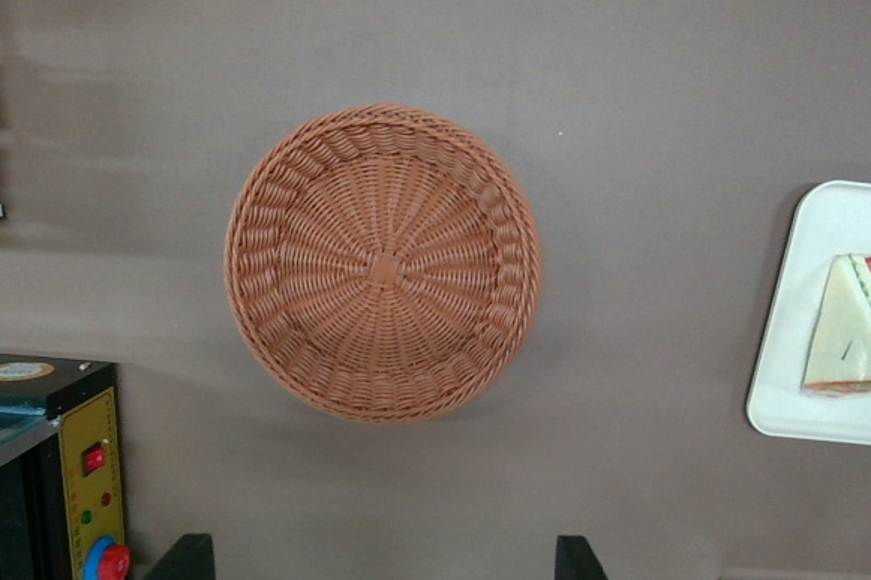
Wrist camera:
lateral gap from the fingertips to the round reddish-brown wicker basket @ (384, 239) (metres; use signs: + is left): +0.033
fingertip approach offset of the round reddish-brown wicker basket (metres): 0.428
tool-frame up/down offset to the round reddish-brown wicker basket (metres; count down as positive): -0.100
